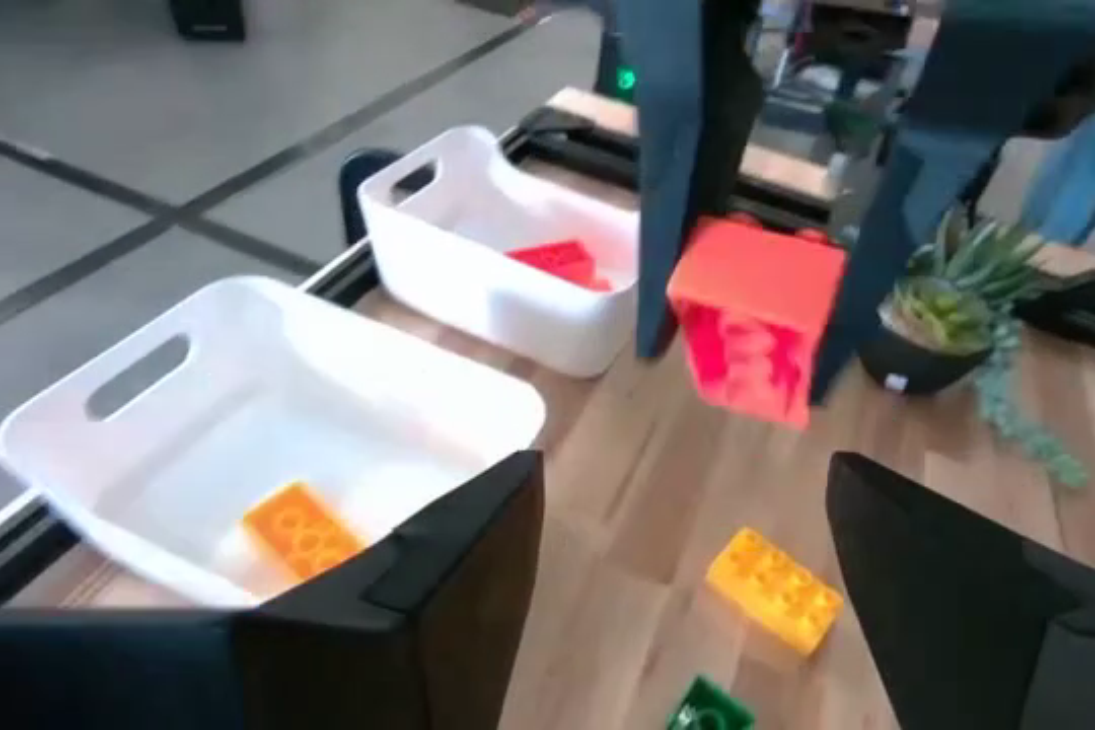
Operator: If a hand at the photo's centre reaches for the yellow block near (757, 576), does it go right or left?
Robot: right
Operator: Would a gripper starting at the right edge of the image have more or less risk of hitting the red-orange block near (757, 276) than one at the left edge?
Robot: more
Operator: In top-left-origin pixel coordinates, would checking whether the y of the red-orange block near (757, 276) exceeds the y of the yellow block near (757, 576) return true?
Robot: no
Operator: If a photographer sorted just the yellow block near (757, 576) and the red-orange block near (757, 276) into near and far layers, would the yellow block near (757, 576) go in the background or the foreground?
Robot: the background
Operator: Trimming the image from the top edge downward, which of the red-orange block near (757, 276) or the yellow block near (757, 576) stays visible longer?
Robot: the yellow block
